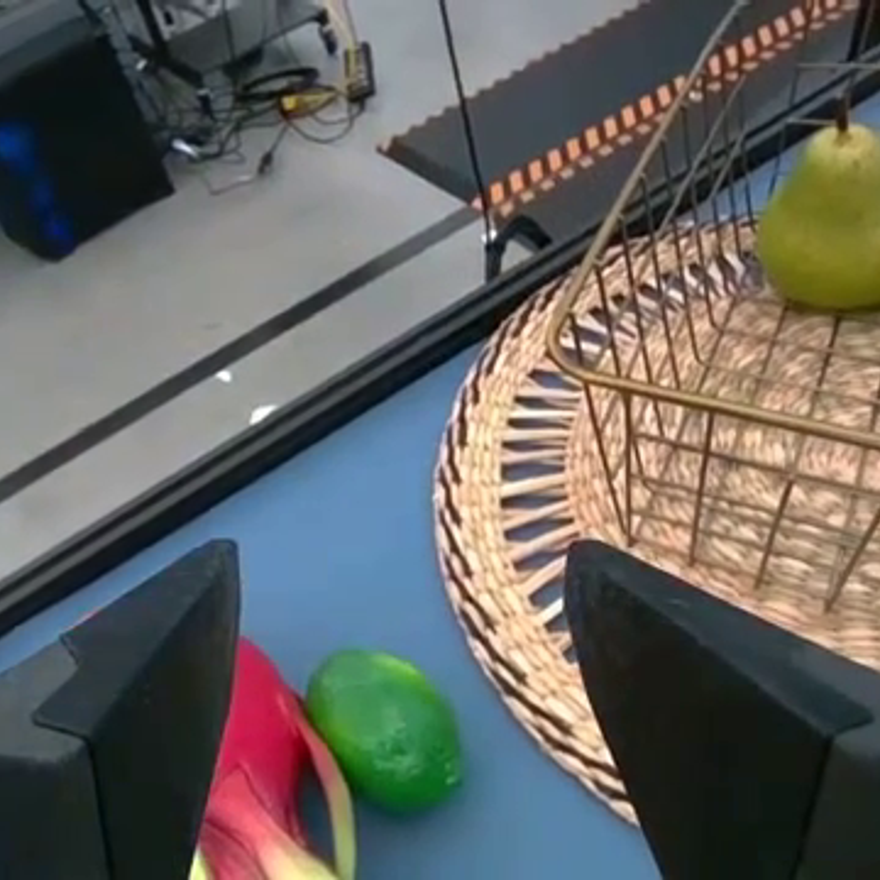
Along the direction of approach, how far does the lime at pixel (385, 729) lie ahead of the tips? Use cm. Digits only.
14.0
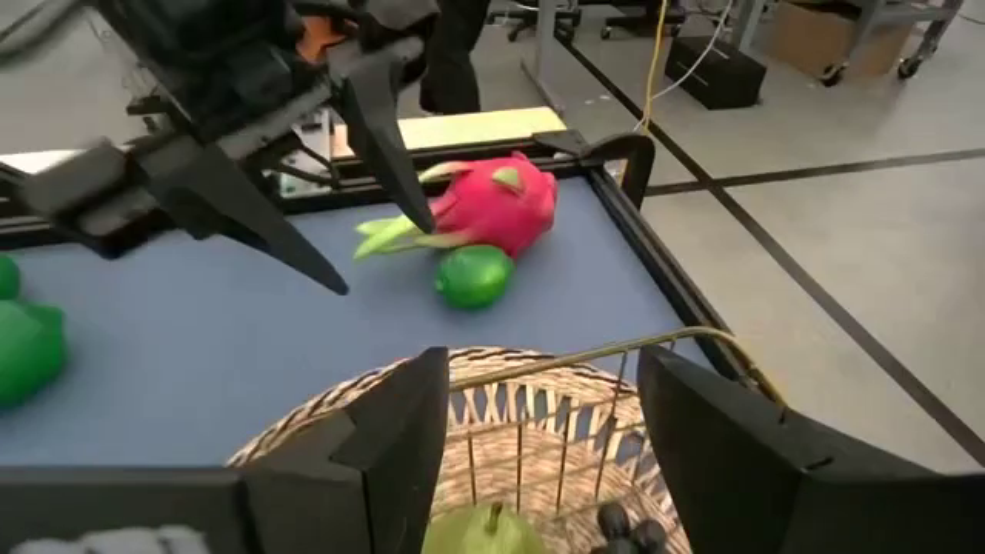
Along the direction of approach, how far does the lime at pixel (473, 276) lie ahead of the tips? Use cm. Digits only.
28.1
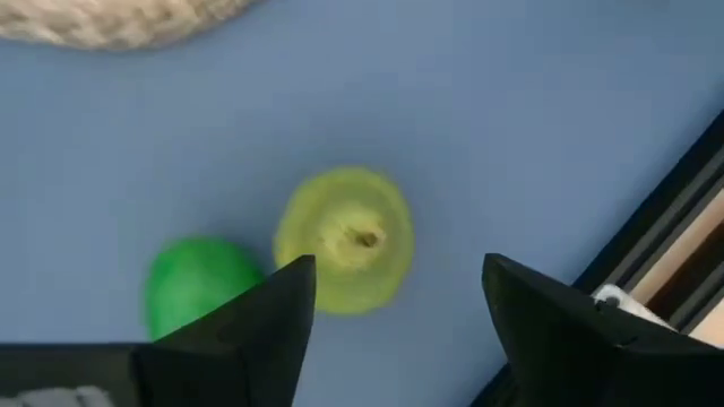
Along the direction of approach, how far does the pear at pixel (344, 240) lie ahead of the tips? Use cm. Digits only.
9.9
